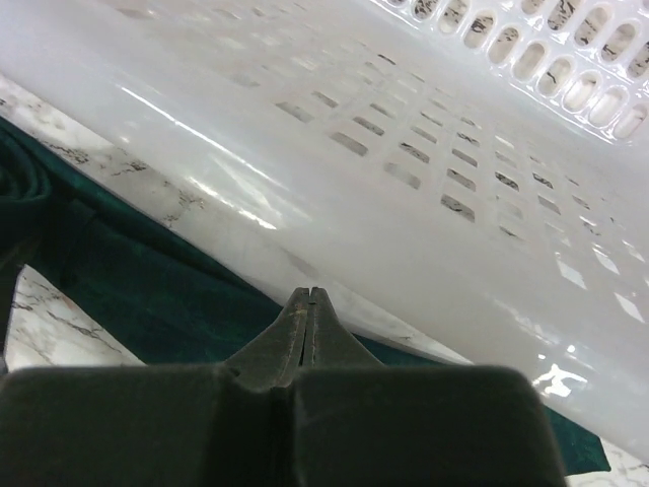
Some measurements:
I want to know how far pixel <242, 263> is from the camera. ~0.181 meters
How far is pixel <364, 325> from where the picture was taken? ~0.177 meters
What's the straight distance from pixel <585, 26> over to pixel <440, 323>? ~0.122 meters
Find the distance between pixel <585, 26> and the camera. ~0.123 meters
